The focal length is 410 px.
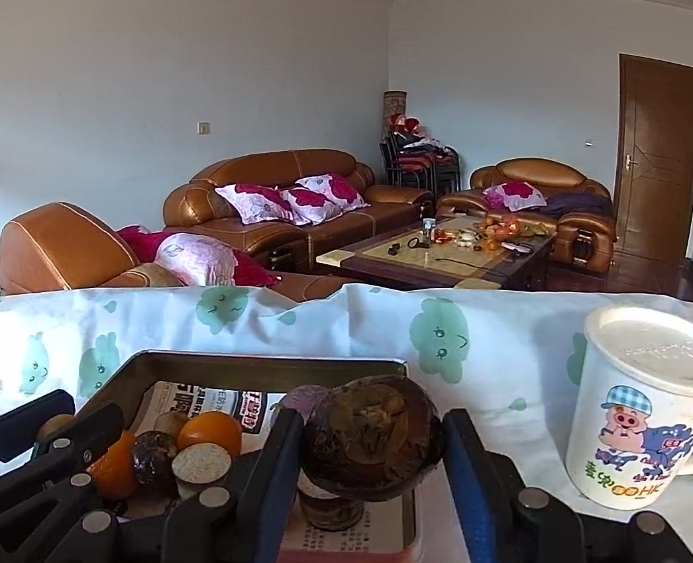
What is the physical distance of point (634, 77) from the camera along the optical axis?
9.771 feet

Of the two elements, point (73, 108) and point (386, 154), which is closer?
point (73, 108)

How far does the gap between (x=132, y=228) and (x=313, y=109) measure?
225.2cm

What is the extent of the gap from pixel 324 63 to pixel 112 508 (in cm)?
406.7

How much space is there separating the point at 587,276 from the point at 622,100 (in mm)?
2019

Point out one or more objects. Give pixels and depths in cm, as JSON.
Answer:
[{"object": "mug", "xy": [650, 409], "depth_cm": 14.2}, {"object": "dark fruit", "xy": [372, 442], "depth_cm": 10.1}]

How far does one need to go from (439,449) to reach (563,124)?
4396 mm

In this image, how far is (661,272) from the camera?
3.048m

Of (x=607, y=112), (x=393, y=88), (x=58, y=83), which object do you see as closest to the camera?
(x=58, y=83)

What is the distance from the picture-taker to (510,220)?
2.033 m

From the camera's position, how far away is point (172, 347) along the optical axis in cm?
30.5

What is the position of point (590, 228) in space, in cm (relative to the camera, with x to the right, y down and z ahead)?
(190.8, -45.1, 277.9)

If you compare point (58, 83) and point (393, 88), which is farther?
point (393, 88)

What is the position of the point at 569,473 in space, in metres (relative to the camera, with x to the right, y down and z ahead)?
(0.137, 0.117, 0.202)

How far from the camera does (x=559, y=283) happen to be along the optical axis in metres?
2.778

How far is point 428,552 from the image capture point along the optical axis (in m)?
0.166

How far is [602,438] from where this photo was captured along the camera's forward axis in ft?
0.556

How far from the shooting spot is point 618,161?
131.15 inches
